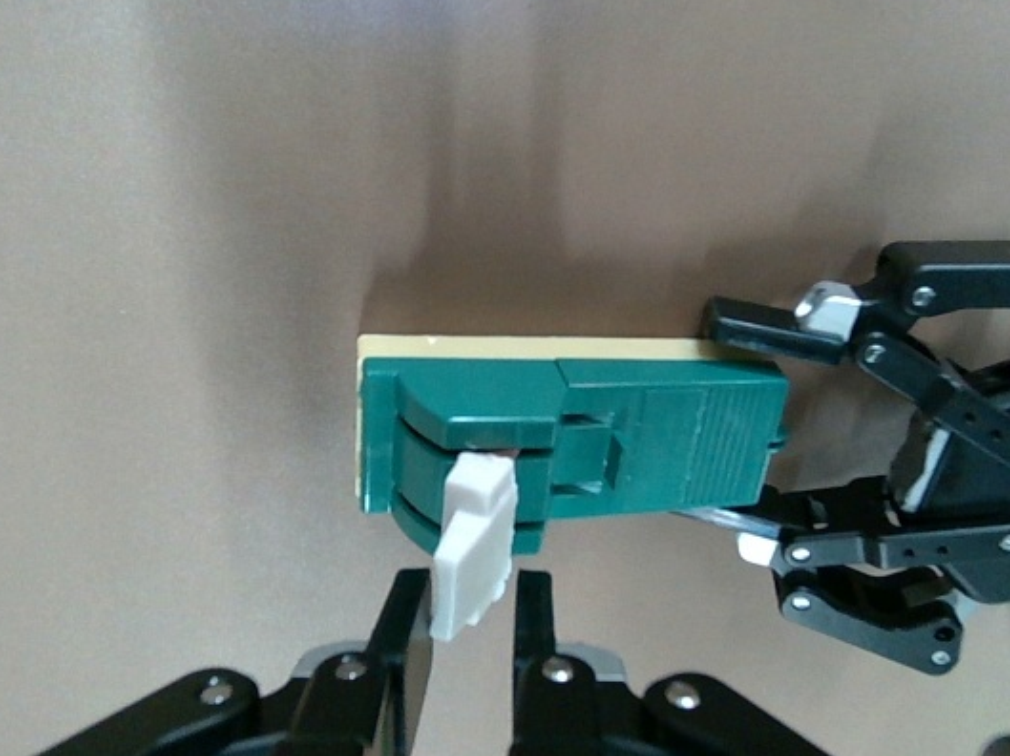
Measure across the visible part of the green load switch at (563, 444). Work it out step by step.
Actual span ≈ 12.1 cm
Edge pixels: (359, 444), (779, 444)
Span in the image = 779 - 359 = 420 px
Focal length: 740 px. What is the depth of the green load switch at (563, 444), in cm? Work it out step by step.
Distance = focal length × actual span / span in the image = 740 × 12.1 / 420 = 21.3 cm
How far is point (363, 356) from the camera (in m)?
0.20
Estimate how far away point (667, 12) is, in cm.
18.6
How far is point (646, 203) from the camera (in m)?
0.21
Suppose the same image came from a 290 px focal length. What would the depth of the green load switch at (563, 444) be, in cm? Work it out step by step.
Distance = focal length × actual span / span in the image = 290 × 12.1 / 420 = 8.4 cm
